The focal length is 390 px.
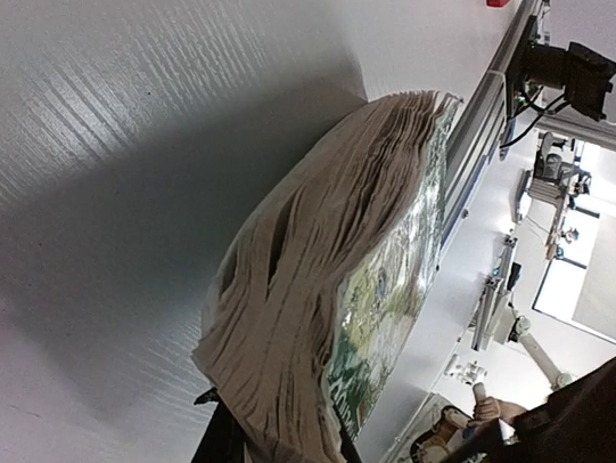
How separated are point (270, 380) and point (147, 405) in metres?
0.125

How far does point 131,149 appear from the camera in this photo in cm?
12.3

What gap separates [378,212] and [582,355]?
5.570 meters

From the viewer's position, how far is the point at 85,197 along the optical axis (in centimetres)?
11.6

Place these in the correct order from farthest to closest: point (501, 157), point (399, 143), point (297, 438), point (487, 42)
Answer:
point (501, 157), point (487, 42), point (399, 143), point (297, 438)

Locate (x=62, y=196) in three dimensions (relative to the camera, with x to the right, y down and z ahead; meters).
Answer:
(-0.080, -0.011, 0.109)

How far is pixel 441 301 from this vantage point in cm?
50.5

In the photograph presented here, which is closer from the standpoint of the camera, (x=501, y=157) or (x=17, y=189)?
(x=17, y=189)

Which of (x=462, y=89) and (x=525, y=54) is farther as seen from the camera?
(x=525, y=54)

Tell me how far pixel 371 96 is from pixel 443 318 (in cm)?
42.8

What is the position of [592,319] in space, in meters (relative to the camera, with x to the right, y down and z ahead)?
(3.779, 1.202, 4.124)

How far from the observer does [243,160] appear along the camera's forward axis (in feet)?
0.543

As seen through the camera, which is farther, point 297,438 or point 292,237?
point 292,237

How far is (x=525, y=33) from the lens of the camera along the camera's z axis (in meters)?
0.453

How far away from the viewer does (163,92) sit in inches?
4.90

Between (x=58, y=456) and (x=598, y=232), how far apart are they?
19.524ft

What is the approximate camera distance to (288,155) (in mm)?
187

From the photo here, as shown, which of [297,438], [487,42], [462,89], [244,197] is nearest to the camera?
[297,438]

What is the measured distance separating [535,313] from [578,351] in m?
0.834

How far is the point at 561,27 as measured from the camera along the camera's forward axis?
549mm

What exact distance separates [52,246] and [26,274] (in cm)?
1.4

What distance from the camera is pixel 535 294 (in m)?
4.622

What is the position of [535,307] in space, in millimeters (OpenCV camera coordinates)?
(3113, 1054, 4632)
